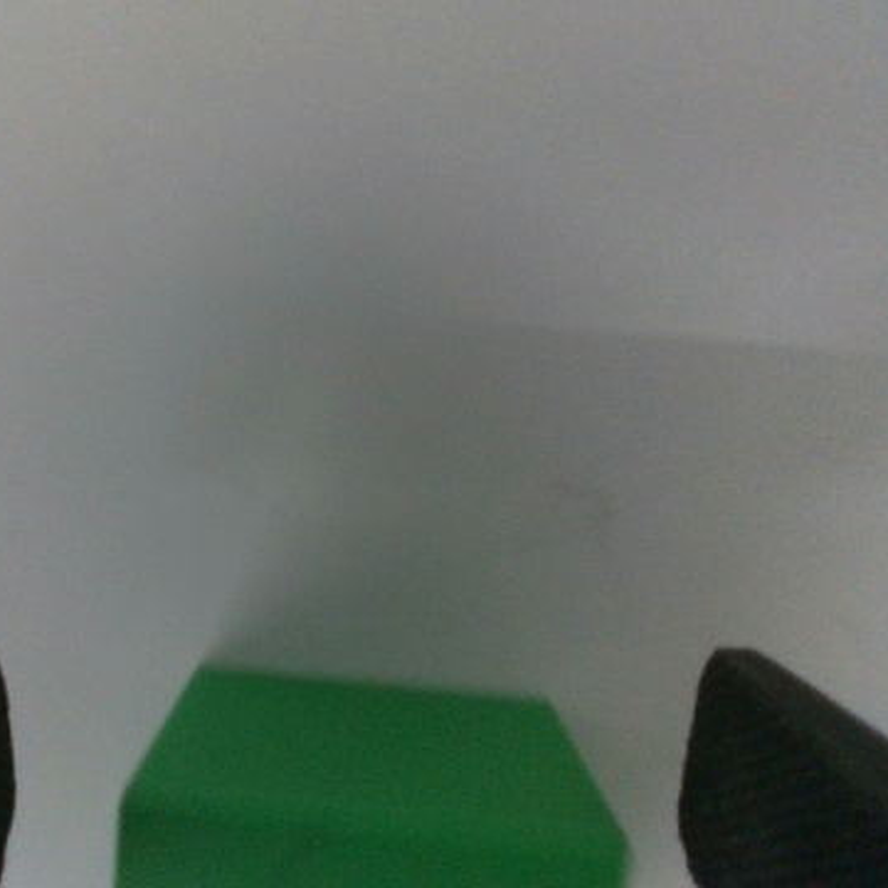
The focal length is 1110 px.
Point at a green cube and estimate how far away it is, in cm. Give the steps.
Position in the image: (314, 785)
Edge pixels: (136, 776), (588, 776)
Size in the image = 588 - 136 = 452 px
True size: about 5.6 cm
Distance from the camera = focal length * true size / size in the image = 1110 * 5.6 / 452 = 13.8 cm
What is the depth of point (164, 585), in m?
0.153
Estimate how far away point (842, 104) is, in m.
0.140
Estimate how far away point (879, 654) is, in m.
0.149
